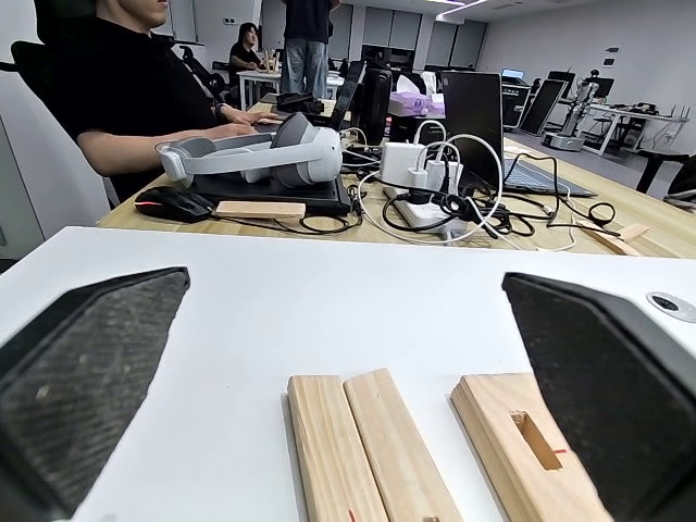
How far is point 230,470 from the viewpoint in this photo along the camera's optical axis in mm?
190

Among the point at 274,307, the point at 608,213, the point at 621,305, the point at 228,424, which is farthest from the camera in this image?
the point at 608,213

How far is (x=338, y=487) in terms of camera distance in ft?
0.558

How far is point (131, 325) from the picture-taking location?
0.225 ft

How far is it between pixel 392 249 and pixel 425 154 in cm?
22.3

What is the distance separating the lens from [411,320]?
32.3cm

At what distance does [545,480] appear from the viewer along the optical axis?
0.181 m

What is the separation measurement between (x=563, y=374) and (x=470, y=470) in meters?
0.175

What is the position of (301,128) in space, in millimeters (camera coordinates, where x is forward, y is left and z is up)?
(505, 68, 216)

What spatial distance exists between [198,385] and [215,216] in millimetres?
298

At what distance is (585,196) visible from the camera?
2.563 feet

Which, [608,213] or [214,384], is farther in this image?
[608,213]

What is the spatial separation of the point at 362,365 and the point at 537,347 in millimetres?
202

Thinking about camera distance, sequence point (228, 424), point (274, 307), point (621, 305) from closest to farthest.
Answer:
point (621, 305) → point (228, 424) → point (274, 307)

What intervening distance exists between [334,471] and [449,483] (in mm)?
74

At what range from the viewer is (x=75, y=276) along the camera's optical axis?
12.70 inches

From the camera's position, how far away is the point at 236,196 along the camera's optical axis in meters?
0.500

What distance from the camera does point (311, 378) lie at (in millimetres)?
225

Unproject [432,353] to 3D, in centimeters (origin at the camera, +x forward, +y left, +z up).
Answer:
(28.6, -7.5, -7.4)

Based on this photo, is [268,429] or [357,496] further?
[268,429]

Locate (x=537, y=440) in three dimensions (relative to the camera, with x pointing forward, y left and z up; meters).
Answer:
(0.205, -0.119, -0.107)

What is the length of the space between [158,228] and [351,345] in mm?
316

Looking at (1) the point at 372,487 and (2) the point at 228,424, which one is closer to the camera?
(1) the point at 372,487
